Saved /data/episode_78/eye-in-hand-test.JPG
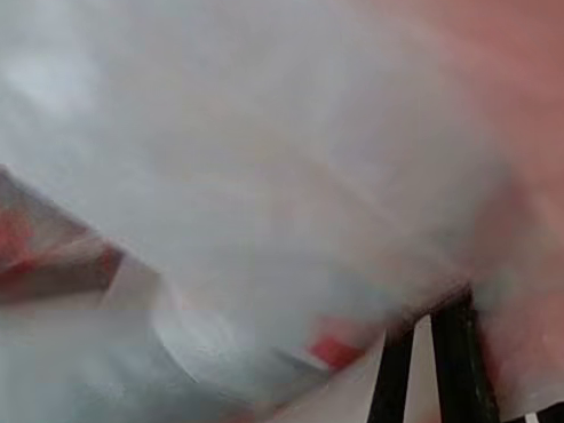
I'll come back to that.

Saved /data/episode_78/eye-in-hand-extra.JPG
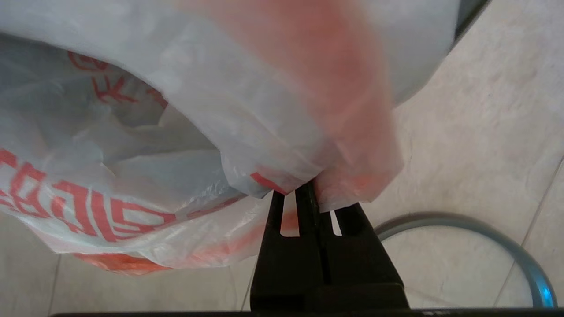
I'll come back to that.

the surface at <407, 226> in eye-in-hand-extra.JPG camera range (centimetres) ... 35.7
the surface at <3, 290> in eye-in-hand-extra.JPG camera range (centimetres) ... 46.1
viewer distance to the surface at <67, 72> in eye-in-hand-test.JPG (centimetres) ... 12.5
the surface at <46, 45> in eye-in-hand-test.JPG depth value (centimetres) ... 12.5
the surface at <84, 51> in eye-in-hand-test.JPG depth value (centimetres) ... 12.3
